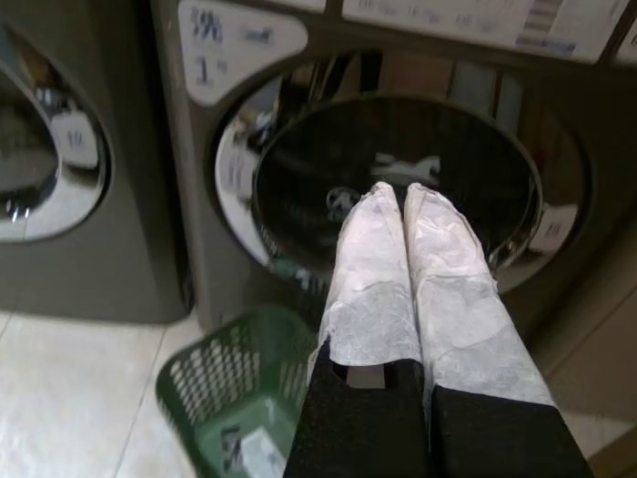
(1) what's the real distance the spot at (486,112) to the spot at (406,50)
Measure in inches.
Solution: Around 5.4 inches.
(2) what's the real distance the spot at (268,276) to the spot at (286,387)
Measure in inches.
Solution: Around 10.8 inches.
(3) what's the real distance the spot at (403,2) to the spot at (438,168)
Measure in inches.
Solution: Around 10.3 inches.
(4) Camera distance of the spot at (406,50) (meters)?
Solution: That's 0.640 meters.
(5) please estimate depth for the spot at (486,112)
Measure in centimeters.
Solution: About 70.6 centimeters.
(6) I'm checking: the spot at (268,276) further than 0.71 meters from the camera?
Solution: yes
